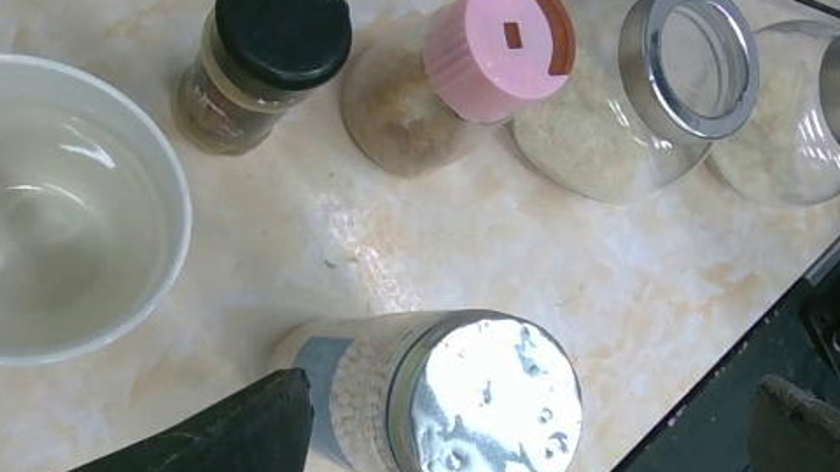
In this image, the white cup sits on the gripper's left.
Relative to my fingers, the silver-lidded jar at <445, 392> is on my left.
Measured along the approach axis, the fingertips are short of the silver-lidded jar at <445, 392> by 1 inch.
Moving straight along its axis, the tool tip reaches the level of the white cup after 5 inches.
